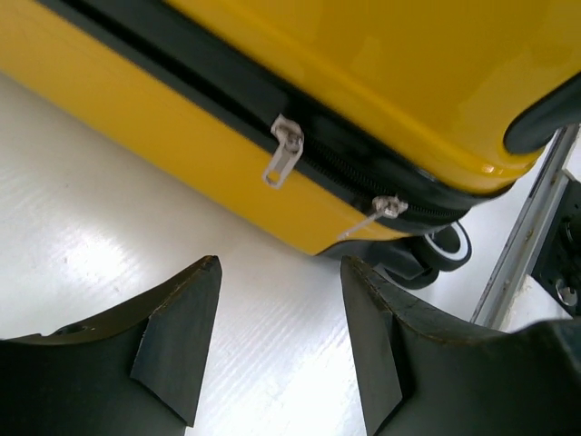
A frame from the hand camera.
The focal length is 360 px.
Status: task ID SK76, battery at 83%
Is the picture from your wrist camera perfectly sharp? No, it looks somewhat soft and slightly blurred.
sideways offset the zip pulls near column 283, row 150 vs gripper Right: 0.2 cm.
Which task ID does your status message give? Task ID SK76
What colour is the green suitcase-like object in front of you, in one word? Yellow
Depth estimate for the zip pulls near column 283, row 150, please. 16.0 cm.
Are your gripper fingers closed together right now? No, they're apart.
